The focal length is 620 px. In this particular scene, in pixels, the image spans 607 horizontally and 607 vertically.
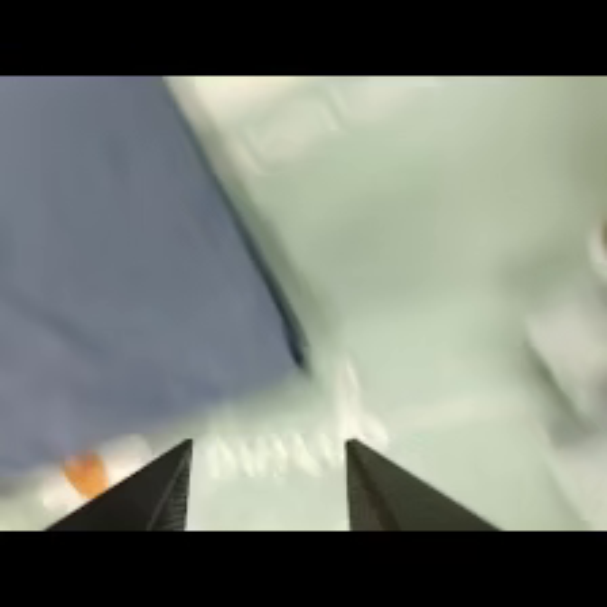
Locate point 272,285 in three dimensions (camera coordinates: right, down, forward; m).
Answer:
(0.004, -0.021, 0.249)

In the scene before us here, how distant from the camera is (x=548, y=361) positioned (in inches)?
8.05

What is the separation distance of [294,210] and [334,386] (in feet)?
0.240

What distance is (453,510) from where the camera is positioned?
5.60 inches

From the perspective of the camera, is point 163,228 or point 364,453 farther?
point 163,228

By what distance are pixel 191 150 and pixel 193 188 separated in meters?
0.015

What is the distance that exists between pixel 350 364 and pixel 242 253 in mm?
62

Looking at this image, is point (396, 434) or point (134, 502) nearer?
point (134, 502)

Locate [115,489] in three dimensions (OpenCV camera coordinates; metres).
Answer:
(-0.037, 0.038, 0.154)

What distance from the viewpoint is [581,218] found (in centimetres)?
18.2

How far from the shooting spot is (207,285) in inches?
10.48

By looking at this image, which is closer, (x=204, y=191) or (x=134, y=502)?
(x=134, y=502)

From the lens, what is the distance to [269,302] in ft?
0.831

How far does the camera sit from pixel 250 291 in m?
0.256

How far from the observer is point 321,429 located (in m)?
0.265

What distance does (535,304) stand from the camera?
20.0 centimetres

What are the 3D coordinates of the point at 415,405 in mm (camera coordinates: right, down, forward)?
(58, 26, 237)

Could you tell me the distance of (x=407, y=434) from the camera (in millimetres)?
244

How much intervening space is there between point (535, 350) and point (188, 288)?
14.2 centimetres

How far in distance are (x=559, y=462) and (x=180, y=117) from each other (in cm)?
18.8

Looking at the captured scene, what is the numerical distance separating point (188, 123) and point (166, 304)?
81 millimetres
